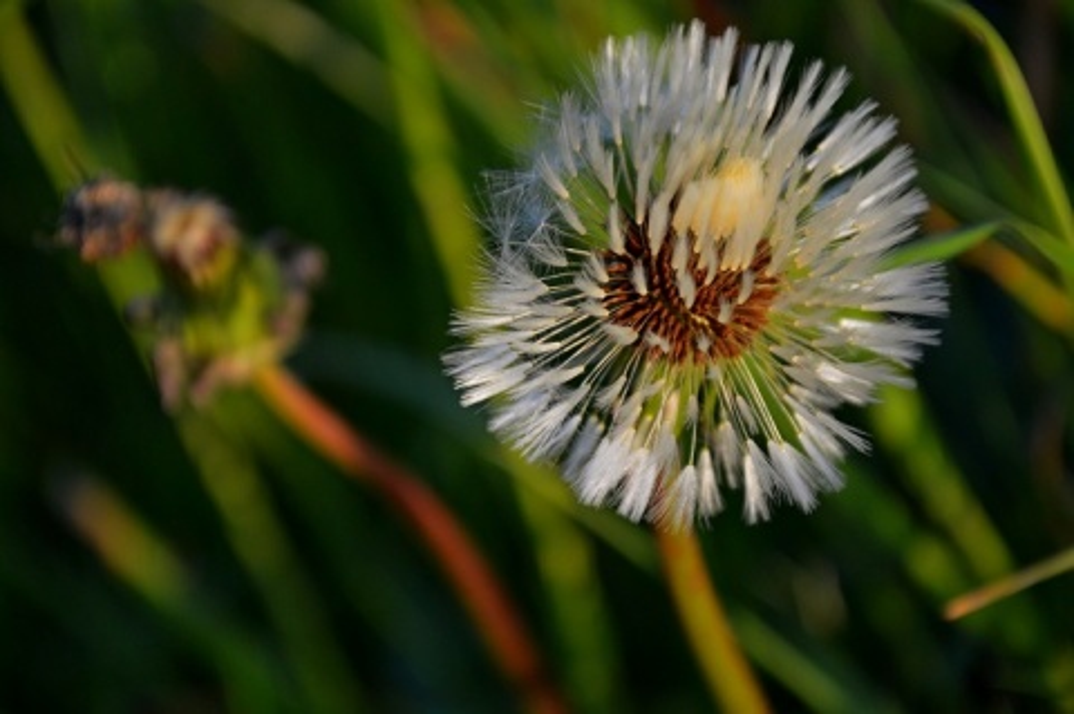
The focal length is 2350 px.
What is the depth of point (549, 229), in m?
0.175
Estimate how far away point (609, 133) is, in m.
0.176
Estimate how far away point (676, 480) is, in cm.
17.0
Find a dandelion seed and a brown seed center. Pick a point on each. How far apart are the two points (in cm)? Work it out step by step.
Dandelion seed: pixel (696, 283), depth ≈ 16.9 cm
Brown seed center: pixel (670, 309), depth ≈ 17.1 cm
Gap across the image ≈ 0.3 cm
Depth gap = 17.1 - 16.9 = 0.2 cm
Distance = √(gap across the image² + depth gap²) = √(0.3² + 0.2²) = 0.4 cm
